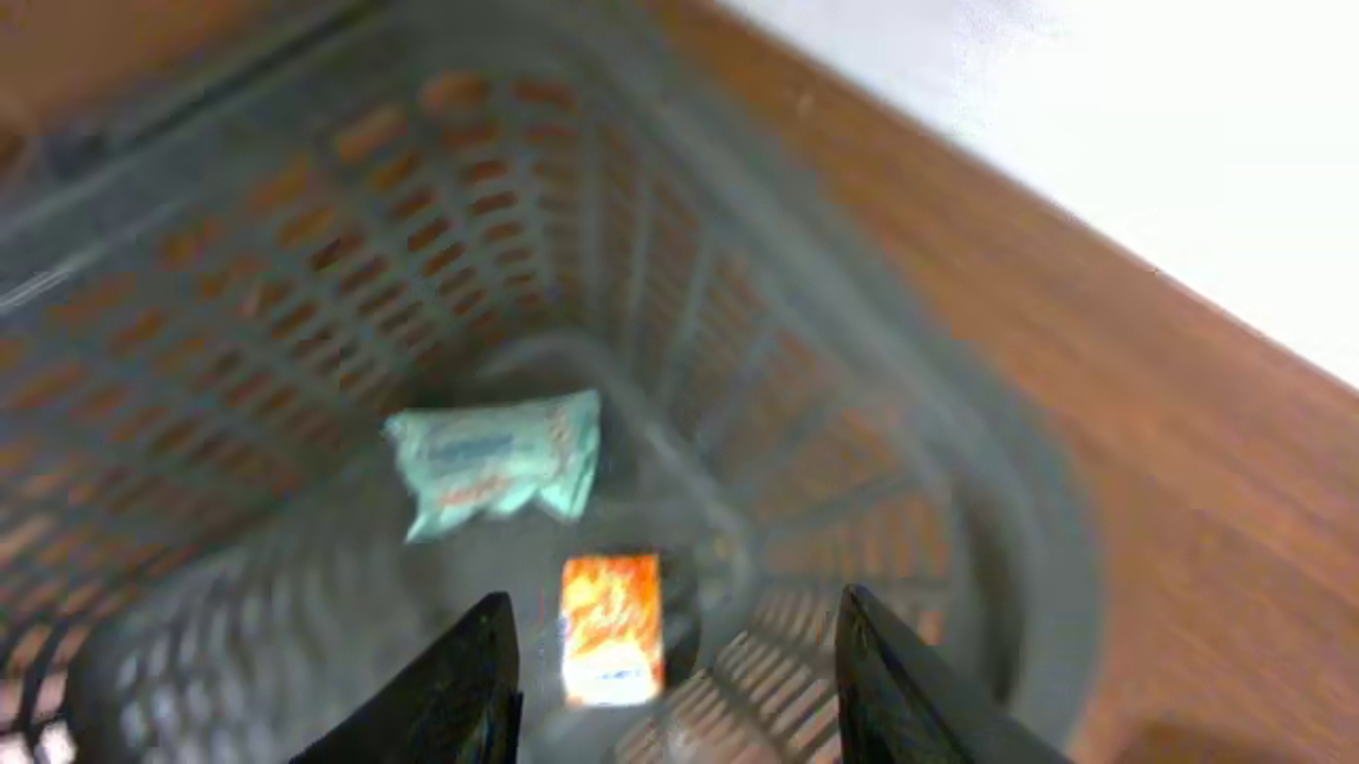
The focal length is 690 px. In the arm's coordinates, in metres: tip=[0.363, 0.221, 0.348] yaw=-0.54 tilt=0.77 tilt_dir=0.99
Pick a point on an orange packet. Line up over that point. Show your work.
Orange packet: pixel (612, 624)
Spot straight below the gripper: (656, 614)
Error right in the image ≈ -0.025 m
Error up in the image ≈ -0.005 m
Image right, in the arm's axes = (cos(yaw), sin(yaw)) = (cos(-0.54), sin(-0.54)) = (0.858, -0.514)
Image up, in the arm's axes = (-sin(yaw), cos(yaw)) = (0.514, 0.858)
Move = error right · image right + error up · image up = -0.025 · (0.858, -0.514) + (-0.005) · (0.514, 0.858) = (-0.024, 0.009) m
New position = tip + move = (0.363, 0.221) + (-0.024, 0.009) = (0.339, 0.230) m
Length of the move = √((-0.024)² + 0.009²) = 0.026 m
Lined up before moving (within 0.02 m)? 0.026 ≥ 0.02, so no
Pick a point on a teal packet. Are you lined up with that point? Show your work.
Teal packet: pixel (500, 461)
Spot straight below the gripper: (656, 614)
Error right in the image ≈ -0.092 m
Error up in the image ≈ 0.083 m
Image right, in the arm's axes = (cos(yaw), sin(yaw)) = (cos(-0.54), sin(-0.54)) = (0.858, -0.514)
Image up, in the arm's axes = (-sin(yaw), cos(yaw)) = (0.514, 0.858)
Move = error right · image right + error up · image up = -0.092 · (0.858, -0.514) + 0.083 · (0.514, 0.858) = (-0.036, 0.119) m
New position = tip + move = (0.363, 0.221) + (-0.036, 0.119) = (0.327, 0.340) m
Length of the move = √((-0.036)² + 0.119²) = 0.124 m
Lined up (within 0.02 m)? 0.124 ≥ 0.02, so no
